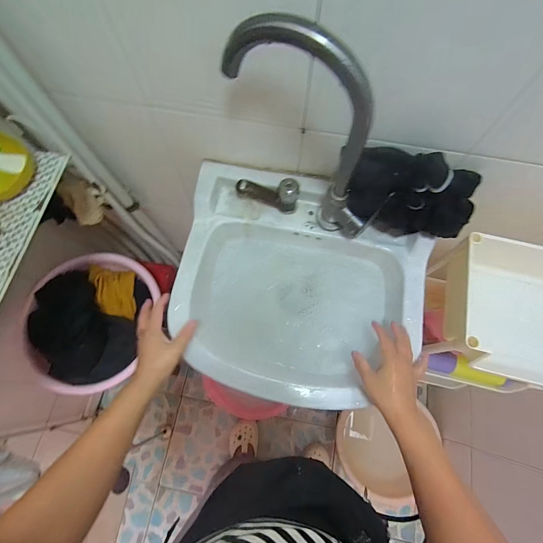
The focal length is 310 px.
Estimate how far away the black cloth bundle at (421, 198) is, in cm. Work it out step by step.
Edge pixels: (346, 190), (474, 204)
True span ≈ 21.0 cm
Span in the image = sqrt((474 - 346)^2 + (204 - 190)^2) = 129 px
Depth = focal length * true span / span in the image = 310 * 21.0 / 129 = 50.5 cm
